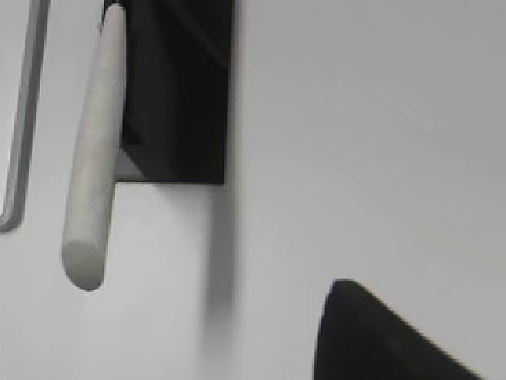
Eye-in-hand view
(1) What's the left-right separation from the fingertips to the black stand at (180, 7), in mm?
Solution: 19 right
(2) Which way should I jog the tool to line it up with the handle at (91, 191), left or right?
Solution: left
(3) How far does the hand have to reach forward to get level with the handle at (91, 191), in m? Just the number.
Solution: 0.16
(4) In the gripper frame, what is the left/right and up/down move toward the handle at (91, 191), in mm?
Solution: 24 left, 41 down
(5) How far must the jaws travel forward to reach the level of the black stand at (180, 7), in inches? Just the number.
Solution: 11
